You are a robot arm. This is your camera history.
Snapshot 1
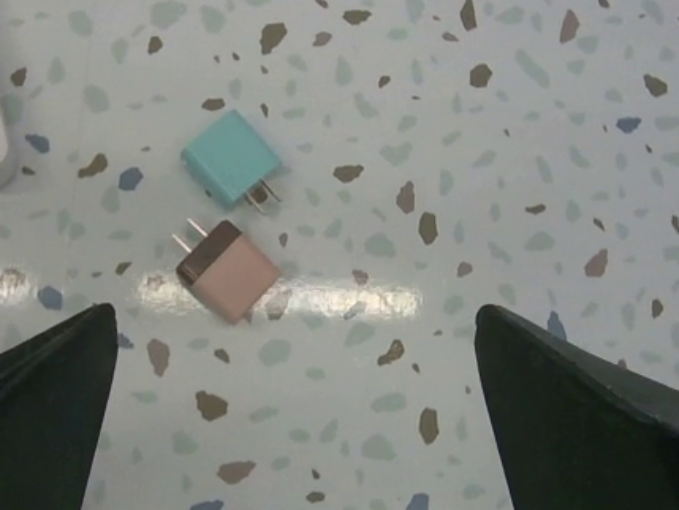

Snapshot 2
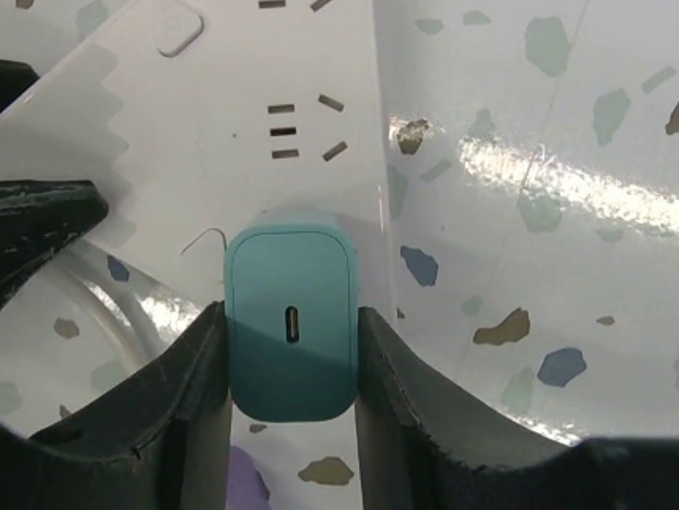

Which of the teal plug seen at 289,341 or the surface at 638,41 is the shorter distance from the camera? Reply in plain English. Between the teal plug seen at 289,341 and the surface at 638,41, the one closer to the camera is the teal plug seen at 289,341.
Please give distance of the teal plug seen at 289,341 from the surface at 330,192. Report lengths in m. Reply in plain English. In the real scene, the teal plug seen at 289,341 and the surface at 330,192 are separated by 0.06 metres, point to point.
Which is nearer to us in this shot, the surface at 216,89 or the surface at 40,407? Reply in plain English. In this photo, of the surface at 216,89 and the surface at 40,407, the one closer to the camera is the surface at 216,89.
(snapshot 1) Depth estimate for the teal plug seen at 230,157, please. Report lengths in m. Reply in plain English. From where the picture was taken, the teal plug seen at 230,157 is about 0.35 metres away.
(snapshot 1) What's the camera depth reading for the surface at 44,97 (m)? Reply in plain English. The image puts the surface at 44,97 at a depth of 0.36 metres.
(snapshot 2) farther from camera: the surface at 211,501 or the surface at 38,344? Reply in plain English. Of the pair the surface at 211,501 and the surface at 38,344, the one farther out is the surface at 38,344.
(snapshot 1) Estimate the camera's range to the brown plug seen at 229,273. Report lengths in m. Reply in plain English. Looking through the camera, the brown plug seen at 229,273 is about 0.34 metres away.
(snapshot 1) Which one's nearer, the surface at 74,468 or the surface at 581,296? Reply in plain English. Weighing the surface at 74,468 against the surface at 581,296 for camera distance, the nearer is the surface at 74,468.
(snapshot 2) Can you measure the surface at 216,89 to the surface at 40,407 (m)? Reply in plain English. Taking depth into account, the surface at 216,89 and the surface at 40,407 are 0.15 metres apart.
